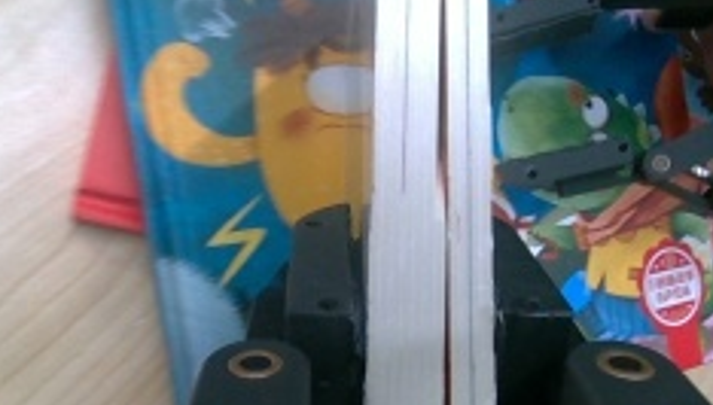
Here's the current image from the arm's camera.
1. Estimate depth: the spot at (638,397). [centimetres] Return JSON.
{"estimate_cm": 6.9}
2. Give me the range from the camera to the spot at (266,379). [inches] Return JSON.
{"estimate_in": 2.8}
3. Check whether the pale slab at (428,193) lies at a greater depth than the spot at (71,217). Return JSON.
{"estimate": false}
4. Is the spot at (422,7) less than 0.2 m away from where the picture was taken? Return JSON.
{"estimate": true}
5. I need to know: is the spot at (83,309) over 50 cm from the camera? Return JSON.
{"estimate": false}
